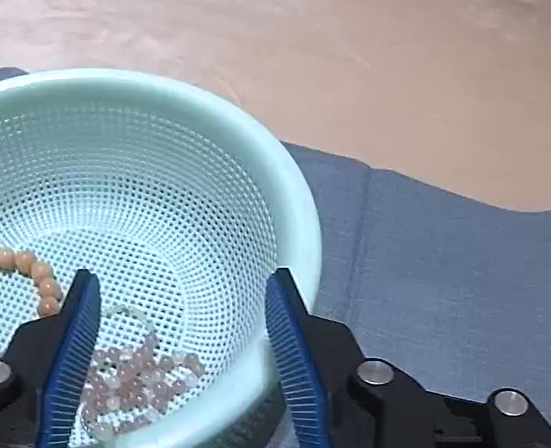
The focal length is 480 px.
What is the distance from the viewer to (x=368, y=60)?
0.437m

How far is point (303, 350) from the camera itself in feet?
0.321

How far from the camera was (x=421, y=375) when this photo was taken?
0.216 metres

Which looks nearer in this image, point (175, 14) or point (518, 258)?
point (518, 258)

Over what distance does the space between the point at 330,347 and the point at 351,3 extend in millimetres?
546

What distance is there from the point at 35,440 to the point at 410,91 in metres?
0.403

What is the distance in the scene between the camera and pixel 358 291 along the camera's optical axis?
0.248 m

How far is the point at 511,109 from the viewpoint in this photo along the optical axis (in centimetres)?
40.8

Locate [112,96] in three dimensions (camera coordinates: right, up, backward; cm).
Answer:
(-8.3, 6.5, -22.9)

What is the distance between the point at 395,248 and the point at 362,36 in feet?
0.957

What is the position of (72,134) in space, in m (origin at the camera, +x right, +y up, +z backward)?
(-0.109, 0.047, -0.238)

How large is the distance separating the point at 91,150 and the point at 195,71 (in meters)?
0.171

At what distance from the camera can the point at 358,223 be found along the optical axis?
0.281m

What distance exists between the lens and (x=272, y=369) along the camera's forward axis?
0.139 m

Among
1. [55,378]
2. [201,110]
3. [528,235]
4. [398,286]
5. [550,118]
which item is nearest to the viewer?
[55,378]

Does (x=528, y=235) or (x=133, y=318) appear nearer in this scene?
(x=133, y=318)

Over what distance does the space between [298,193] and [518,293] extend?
0.159m

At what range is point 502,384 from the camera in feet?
0.700

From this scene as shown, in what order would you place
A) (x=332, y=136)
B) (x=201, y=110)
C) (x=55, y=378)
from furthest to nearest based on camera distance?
(x=332, y=136)
(x=201, y=110)
(x=55, y=378)

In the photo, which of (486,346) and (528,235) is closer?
(486,346)

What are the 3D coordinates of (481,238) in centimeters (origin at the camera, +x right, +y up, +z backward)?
(13.0, -1.2, -28.1)

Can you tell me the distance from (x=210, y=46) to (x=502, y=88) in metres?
0.298

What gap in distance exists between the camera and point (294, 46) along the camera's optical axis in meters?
0.440
